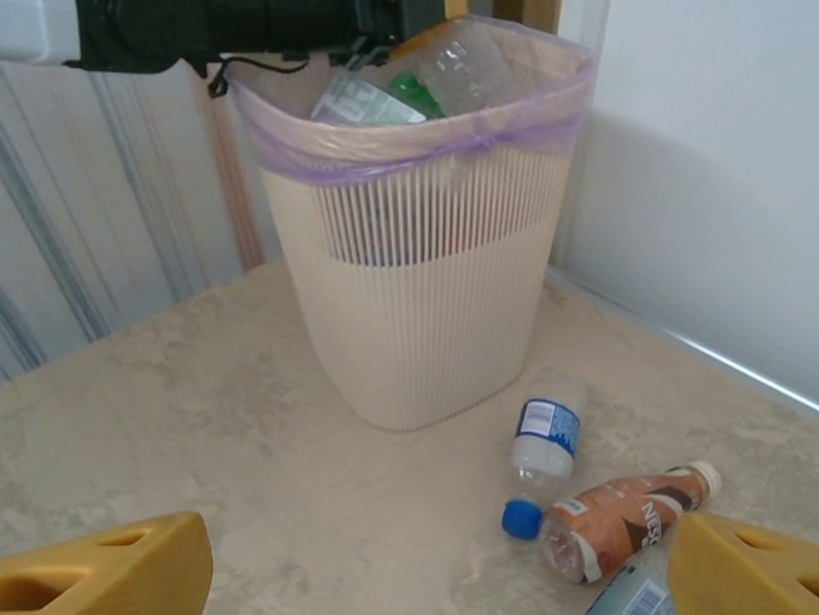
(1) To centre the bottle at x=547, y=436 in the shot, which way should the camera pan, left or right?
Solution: right
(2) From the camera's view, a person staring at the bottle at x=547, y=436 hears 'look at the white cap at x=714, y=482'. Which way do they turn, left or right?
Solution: right
